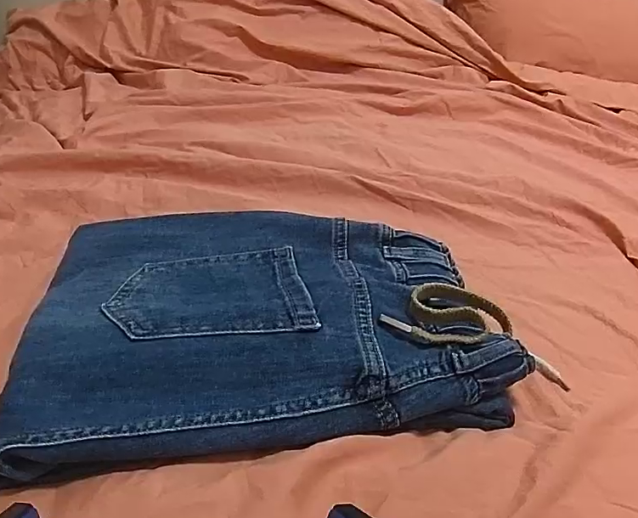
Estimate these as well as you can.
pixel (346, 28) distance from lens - 115.3 centimeters
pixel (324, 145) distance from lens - 80.7 centimeters
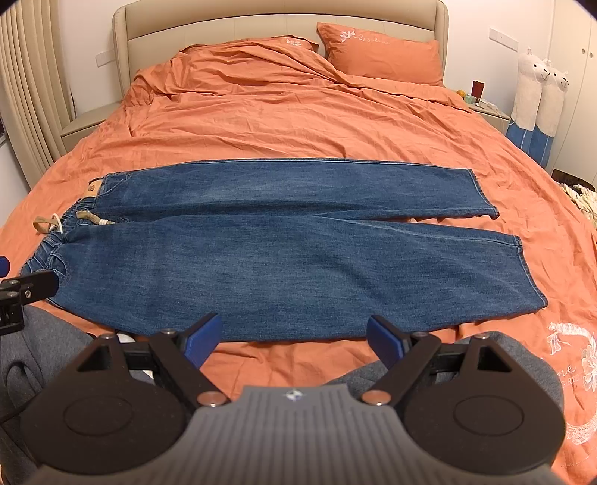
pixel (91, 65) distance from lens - 110.2 centimeters
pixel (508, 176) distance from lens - 58.5 centimeters
